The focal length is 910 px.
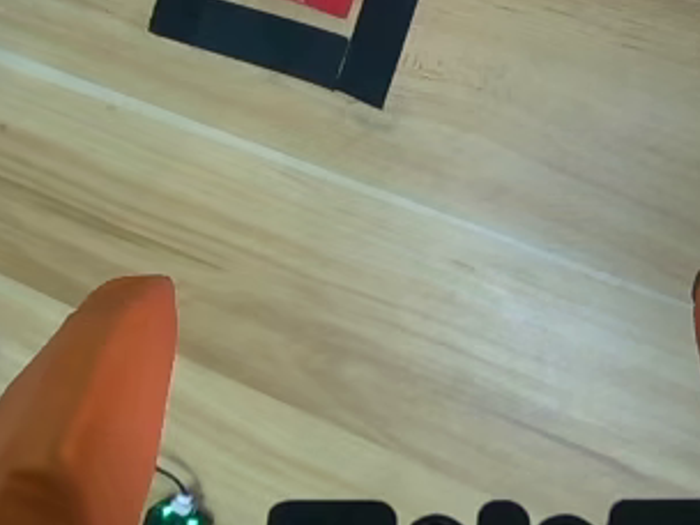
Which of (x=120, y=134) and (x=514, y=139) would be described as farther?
(x=120, y=134)

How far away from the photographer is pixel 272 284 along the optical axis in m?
0.35

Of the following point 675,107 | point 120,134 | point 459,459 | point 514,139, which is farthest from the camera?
point 120,134

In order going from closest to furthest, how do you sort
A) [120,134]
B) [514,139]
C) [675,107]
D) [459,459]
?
1. [675,107]
2. [514,139]
3. [459,459]
4. [120,134]

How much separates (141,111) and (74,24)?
46 millimetres

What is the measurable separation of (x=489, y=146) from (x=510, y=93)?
2.0 cm

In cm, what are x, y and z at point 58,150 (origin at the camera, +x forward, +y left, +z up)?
(37.8, 11.9, 4.6)

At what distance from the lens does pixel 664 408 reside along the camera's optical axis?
0.996ft

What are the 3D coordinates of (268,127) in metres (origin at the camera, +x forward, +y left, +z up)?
(0.344, 0.030, 0.051)

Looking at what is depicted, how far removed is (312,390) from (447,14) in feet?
0.49

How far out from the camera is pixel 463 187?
320mm

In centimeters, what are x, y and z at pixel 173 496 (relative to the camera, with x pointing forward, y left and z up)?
(36.8, 7.0, -9.4)

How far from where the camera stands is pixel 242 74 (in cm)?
34.5

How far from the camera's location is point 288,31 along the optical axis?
33.6 centimetres

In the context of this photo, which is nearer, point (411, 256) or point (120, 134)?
point (411, 256)

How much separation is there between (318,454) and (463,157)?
12.7cm

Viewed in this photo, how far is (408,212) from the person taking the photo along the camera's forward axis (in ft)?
1.07

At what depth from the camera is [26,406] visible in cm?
10.6

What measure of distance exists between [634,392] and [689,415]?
0.02 meters

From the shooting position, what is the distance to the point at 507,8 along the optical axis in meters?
0.31

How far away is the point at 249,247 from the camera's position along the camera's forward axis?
0.35 meters

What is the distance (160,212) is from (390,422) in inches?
4.85

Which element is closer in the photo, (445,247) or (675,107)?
(675,107)
